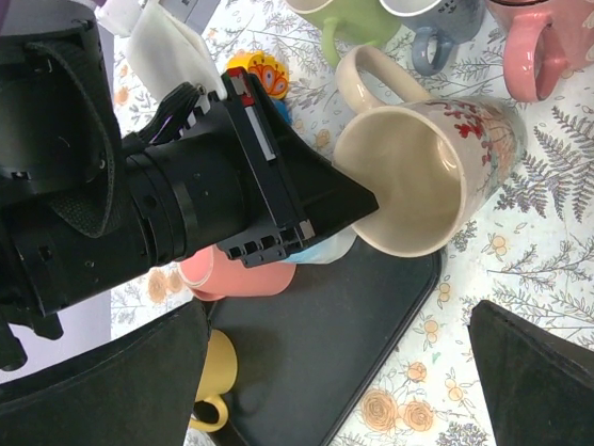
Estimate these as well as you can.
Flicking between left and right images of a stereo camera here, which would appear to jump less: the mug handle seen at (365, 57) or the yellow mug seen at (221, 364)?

the yellow mug

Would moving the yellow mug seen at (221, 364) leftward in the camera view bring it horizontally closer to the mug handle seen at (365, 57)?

no

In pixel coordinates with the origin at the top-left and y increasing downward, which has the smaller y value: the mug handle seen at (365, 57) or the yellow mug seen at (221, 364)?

the mug handle

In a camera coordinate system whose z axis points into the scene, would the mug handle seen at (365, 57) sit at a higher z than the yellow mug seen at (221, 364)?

no

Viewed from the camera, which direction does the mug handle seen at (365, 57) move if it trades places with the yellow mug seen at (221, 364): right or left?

left

